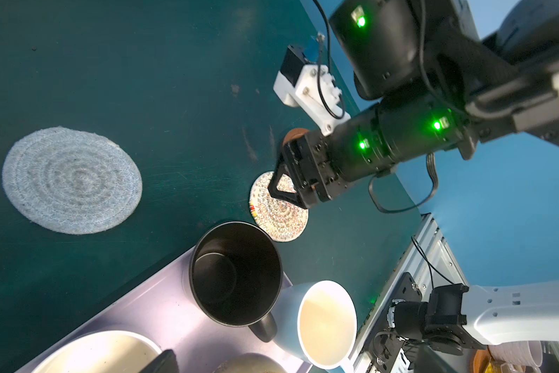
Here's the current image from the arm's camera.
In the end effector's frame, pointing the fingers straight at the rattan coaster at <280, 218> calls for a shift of 1.9 cm to the left and 7.4 cm down.
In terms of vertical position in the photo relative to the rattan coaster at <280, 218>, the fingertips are further down.
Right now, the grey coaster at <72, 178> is 28.1 cm from the gripper tips.
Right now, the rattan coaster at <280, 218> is 28.0 cm from the gripper tips.
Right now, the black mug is 22.0 cm from the gripper tips.
